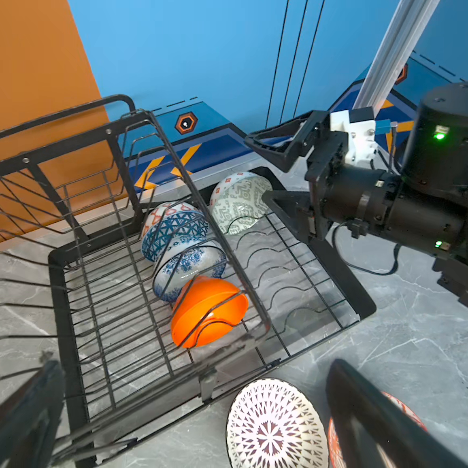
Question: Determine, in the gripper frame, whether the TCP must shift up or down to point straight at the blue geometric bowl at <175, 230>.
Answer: down

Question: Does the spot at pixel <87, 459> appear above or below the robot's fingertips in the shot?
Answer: below

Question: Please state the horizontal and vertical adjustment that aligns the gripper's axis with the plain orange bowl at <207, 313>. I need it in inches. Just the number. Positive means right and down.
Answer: 0.7, 6.9

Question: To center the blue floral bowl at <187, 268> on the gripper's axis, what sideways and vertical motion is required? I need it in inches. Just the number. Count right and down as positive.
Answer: -0.4, 5.7

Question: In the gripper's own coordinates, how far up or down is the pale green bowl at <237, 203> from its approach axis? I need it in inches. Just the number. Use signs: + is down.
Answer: 3.7

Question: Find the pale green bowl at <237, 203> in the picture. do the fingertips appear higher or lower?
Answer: lower

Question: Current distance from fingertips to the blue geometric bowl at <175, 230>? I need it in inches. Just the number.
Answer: 11.9

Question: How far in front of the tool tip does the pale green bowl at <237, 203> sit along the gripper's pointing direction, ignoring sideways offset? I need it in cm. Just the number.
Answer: 36.2

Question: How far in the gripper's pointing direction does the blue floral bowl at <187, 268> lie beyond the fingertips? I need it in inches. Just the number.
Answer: 10.2

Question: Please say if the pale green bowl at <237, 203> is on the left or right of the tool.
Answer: right

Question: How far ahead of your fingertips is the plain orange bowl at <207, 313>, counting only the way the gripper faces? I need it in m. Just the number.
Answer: 0.208

